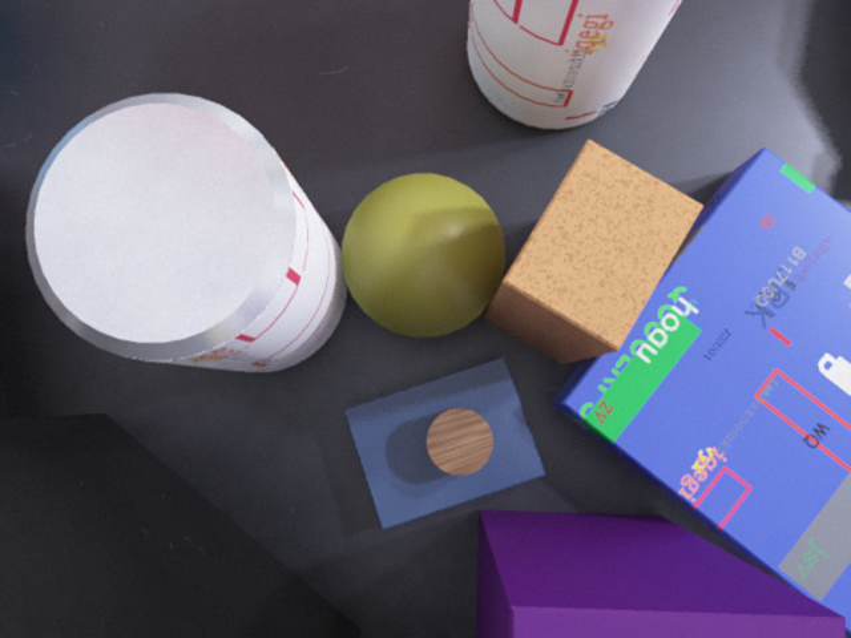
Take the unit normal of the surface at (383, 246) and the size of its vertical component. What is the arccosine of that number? 24°
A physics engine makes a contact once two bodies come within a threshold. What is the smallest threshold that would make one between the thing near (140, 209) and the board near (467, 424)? 0.024 m
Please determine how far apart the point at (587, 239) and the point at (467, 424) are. 0.092 m
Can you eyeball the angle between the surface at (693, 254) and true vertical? 89°
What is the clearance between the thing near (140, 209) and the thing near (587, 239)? 0.052 m
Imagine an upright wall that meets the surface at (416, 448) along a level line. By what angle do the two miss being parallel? 90°
